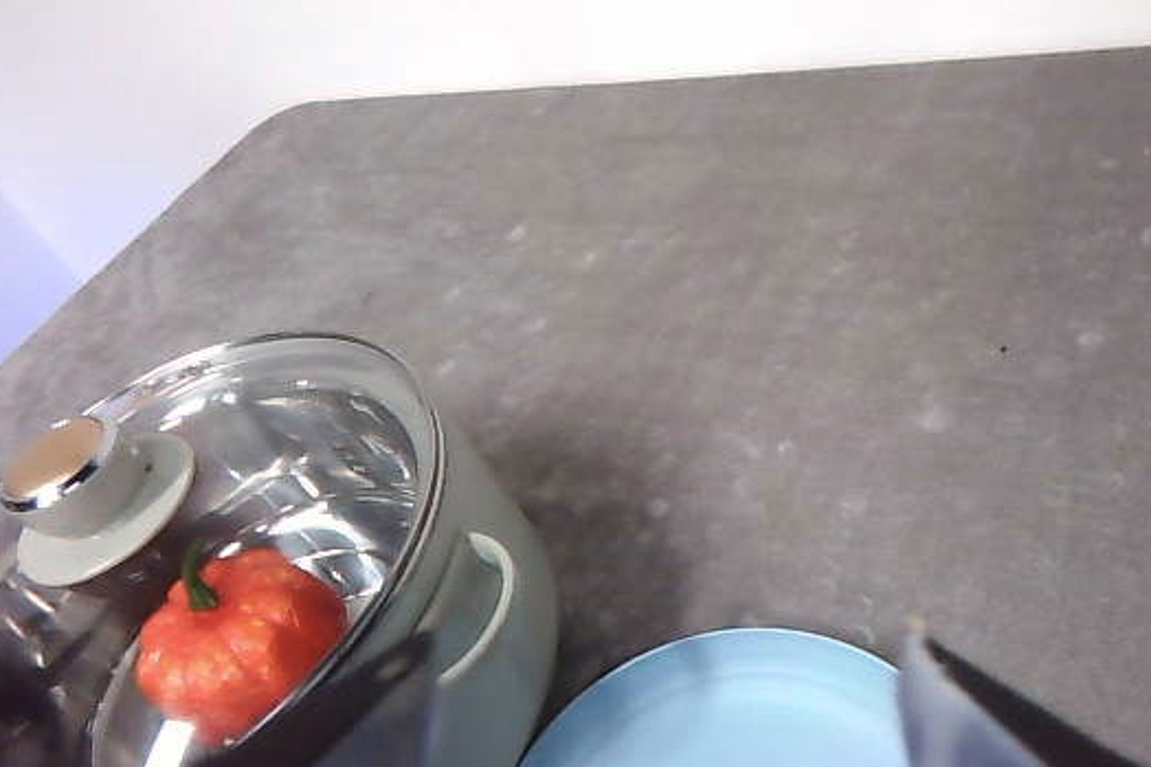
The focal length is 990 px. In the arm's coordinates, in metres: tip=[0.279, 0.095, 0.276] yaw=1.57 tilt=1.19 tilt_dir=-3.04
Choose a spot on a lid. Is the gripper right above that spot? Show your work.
Lid: at (313, 440)
Going straight down, the gripper lands: below the picture
Gap right in the picture ≈ -0.214 m
Gap up in the picture ≈ 0.270 m
Picture right, in the arm's axes = (cos(yaw), sin(yaw)) = (cos(1.57), sin(1.57)) = (0.001, 1.000)
Picture up, in the arm's axes = (-sin(yaw), cos(yaw)) = (-1.000, 0.001)
Move = gap right × picture right + gap up × picture up = -0.214 × (0.001, 1.000) + 0.270 × (-1.000, 0.001) = (-0.270, -0.214) m
Goal = tip + move = (0.279, 0.095) + (-0.270, -0.214) = (0.009, -0.119) m
Distance to move = √((-0.270)² + (-0.214)²) = 0.345 m
Lined up (within 0.02 m)? 0.345 ≥ 0.02, so no
